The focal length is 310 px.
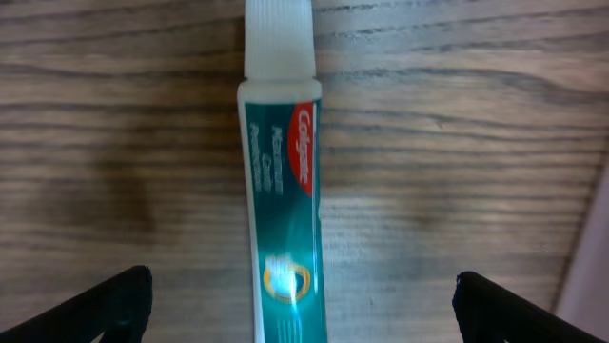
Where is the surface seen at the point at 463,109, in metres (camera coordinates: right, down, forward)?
(0.049, -0.020, 0.096)

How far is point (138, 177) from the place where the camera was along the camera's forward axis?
9.8 cm

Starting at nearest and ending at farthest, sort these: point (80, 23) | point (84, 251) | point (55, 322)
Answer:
point (55, 322), point (80, 23), point (84, 251)

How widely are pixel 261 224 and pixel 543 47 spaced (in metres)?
0.098

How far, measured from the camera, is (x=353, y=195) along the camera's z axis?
10.4 cm

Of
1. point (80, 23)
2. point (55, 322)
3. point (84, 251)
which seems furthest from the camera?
point (84, 251)

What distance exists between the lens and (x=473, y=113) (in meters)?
0.096

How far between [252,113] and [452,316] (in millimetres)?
114

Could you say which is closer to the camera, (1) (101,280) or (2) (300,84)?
(2) (300,84)

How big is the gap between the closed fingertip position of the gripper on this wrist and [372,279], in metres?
0.034

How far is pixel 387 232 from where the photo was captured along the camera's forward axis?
109mm

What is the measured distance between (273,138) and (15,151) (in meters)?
0.083

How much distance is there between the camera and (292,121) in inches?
2.90

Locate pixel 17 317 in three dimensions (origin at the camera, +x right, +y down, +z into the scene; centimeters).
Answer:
(-10.8, 5.4, 11.5)

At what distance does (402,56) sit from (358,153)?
0.031m

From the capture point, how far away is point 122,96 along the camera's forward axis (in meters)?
0.090

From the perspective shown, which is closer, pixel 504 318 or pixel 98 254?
pixel 504 318

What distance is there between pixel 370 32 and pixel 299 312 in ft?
0.289

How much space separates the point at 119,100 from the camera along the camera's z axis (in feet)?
0.295

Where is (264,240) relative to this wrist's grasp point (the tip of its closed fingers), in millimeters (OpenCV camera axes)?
(-11, -14, -7)

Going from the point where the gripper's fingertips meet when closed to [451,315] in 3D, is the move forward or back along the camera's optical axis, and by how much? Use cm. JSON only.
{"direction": "forward", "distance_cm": 2.9}

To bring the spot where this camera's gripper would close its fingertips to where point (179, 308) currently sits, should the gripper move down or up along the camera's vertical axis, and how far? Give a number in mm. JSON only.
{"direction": "down", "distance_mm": 18}

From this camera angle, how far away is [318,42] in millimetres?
87

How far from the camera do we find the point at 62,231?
0.340 ft

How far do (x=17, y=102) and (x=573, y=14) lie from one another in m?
0.162

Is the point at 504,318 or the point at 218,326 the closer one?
the point at 504,318

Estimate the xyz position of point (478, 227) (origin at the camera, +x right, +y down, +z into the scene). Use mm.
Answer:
(62, 20, 111)
